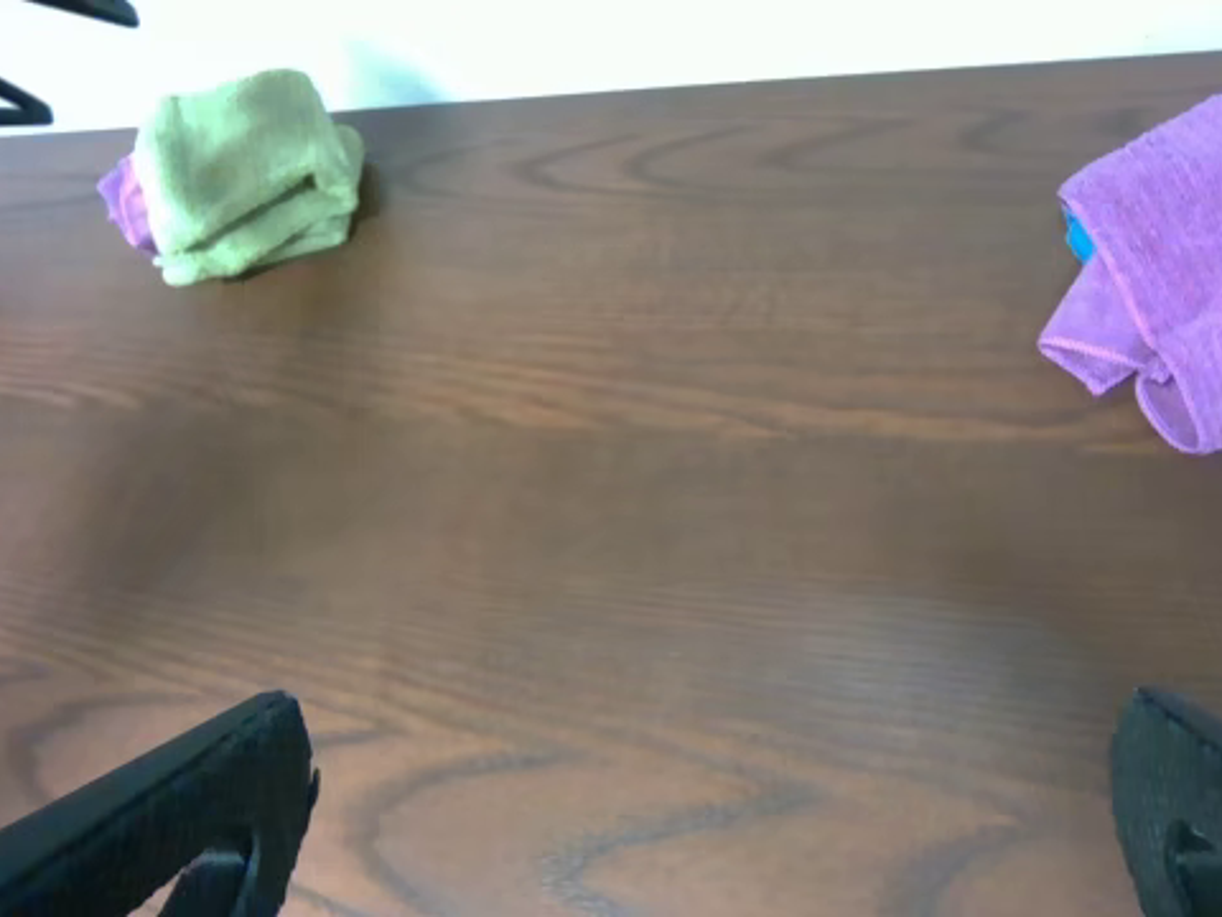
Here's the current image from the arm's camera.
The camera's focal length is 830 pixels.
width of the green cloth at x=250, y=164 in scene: 16 cm
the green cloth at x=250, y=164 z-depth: 60 cm
